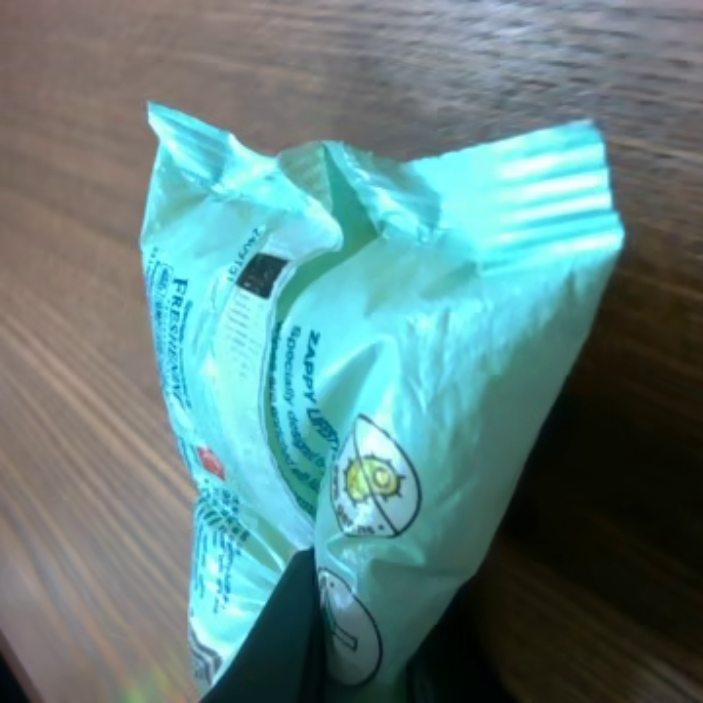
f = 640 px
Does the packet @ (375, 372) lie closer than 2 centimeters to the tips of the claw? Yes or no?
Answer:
No
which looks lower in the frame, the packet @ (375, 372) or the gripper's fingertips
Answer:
The gripper's fingertips
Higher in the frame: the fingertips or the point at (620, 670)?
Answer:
The fingertips
